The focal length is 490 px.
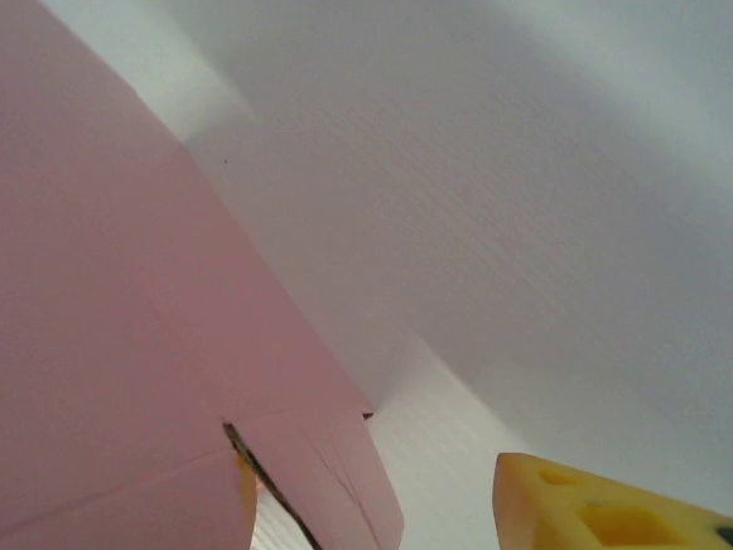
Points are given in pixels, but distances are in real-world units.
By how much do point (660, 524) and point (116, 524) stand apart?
3.00 inches

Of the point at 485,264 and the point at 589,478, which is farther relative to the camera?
the point at 485,264

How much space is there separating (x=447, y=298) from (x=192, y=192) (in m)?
0.125

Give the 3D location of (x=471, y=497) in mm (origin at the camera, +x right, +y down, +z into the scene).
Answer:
(39, 83, 180)

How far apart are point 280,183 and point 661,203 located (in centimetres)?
15.7

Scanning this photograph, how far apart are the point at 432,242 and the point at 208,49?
147 mm

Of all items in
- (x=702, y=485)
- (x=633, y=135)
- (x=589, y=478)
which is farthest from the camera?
(x=633, y=135)

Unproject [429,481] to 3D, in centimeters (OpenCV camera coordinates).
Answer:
(2.4, 7.8, 18.4)

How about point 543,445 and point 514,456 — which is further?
point 543,445

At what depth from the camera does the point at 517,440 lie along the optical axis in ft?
0.596

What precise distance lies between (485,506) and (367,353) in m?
0.072

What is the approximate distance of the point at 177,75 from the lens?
242mm

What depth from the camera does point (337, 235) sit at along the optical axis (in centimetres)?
21.1

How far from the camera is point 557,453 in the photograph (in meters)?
0.179

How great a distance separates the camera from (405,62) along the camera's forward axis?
222 millimetres

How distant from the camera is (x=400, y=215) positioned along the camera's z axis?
0.208m

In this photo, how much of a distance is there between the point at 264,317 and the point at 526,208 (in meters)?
0.117

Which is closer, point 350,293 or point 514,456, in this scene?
point 514,456

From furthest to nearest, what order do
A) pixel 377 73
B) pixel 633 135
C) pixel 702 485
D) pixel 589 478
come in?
pixel 377 73 → pixel 633 135 → pixel 702 485 → pixel 589 478

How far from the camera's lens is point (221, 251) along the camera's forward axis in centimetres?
21.7

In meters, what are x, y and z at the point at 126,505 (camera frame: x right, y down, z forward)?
(-0.035, 0.033, 0.071)

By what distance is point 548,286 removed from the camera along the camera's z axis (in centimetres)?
19.2

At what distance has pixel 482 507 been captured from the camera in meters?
0.179
